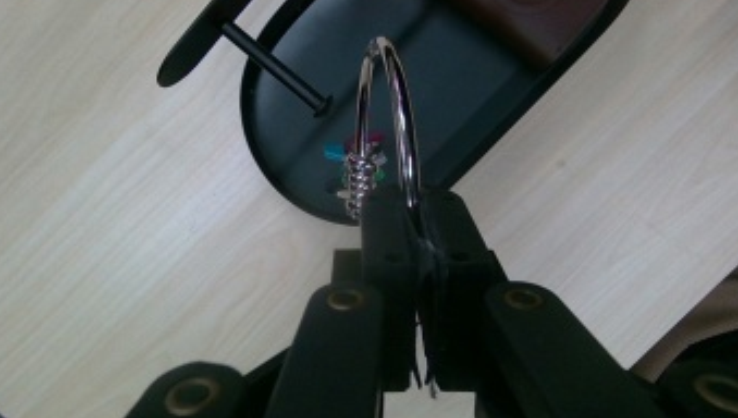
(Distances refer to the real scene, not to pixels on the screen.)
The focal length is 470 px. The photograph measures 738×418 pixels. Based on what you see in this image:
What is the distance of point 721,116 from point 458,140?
0.627ft

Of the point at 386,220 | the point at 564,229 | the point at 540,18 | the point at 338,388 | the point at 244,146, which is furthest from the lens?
the point at 564,229

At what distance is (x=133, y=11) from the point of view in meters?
0.30

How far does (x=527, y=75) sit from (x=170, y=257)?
0.28m

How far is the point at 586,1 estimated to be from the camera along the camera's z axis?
11.38 inches

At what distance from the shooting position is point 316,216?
31.4 centimetres

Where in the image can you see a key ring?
[388,118]

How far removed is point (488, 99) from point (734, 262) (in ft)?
0.73

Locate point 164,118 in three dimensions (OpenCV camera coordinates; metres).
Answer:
(-0.137, -0.060, 0.311)

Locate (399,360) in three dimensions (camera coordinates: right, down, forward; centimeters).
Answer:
(0.5, 2.7, 8.5)

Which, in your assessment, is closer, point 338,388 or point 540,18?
point 338,388

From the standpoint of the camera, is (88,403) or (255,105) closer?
(255,105)

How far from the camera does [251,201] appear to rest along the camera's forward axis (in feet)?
1.06

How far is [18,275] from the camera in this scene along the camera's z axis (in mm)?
320

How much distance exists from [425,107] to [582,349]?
0.894ft

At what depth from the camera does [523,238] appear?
339 mm

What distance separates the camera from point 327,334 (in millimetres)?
66

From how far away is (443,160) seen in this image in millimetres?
326
